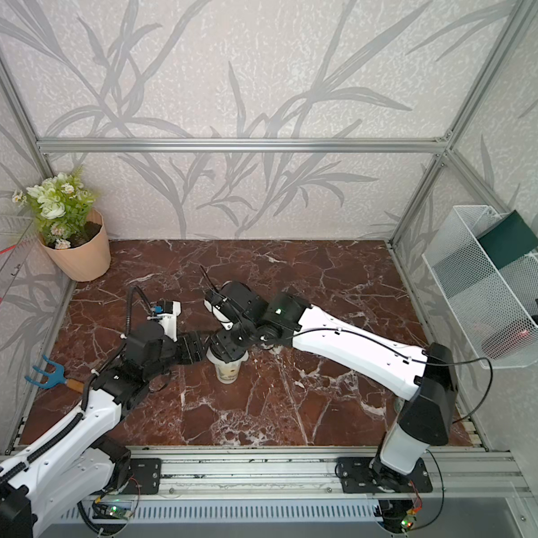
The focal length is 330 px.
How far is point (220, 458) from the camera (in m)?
0.787
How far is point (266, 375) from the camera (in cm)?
90.7
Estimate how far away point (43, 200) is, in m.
0.895
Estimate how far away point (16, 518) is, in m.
0.387
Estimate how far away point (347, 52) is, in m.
0.805
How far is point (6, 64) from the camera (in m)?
0.807
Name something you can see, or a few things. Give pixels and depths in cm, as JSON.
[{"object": "blue plastic fork clip", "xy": [56, 378], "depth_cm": 90.2}, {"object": "potted white flower plant", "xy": [73, 232], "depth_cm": 104.2}, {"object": "dark green card", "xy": [509, 239], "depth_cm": 73.9}]
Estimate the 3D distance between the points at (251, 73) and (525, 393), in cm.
99.2
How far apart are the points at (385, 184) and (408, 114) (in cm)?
23.5
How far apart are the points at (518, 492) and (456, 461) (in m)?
0.119
